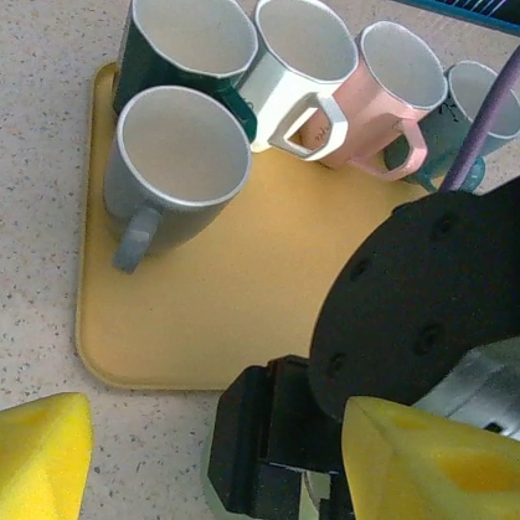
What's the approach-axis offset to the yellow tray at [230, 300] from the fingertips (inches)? Looks like 9.2 in.
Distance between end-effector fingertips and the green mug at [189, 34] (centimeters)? 28.4 cm, roughly.
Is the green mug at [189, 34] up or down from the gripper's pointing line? Shift up.
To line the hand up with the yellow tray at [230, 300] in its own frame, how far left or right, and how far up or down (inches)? Go 0.4 in right and 5.0 in down.
